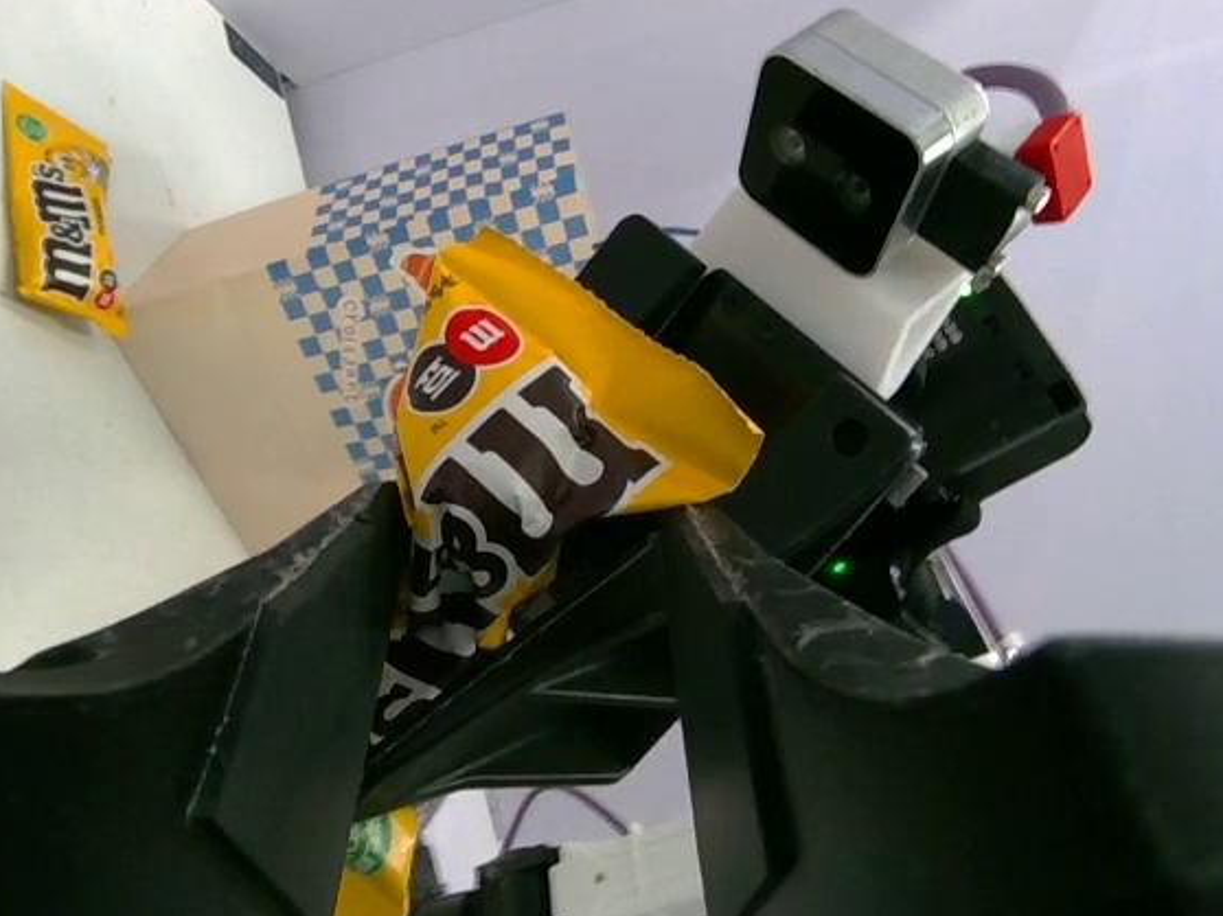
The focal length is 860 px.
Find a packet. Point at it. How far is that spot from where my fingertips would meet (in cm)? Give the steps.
Where the fingertips would meet: pixel (526, 504), depth ≈ 14.9 cm
Packet: pixel (55, 163), depth ≈ 46.5 cm
Ahead = object depth - fingertip depth = 46.5 - 14.9 = 31.6 cm
Right of the fingertips ≈ -26.9 cm
Down from the fingertips ≈ -15.0 cm
Distance = √(ahead² + right² + down²) = √(31.6² + (-26.9)² + (-15.0)²) = 44.1 cm
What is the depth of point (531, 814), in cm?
89.9
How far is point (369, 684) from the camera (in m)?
0.13
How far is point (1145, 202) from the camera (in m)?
0.84
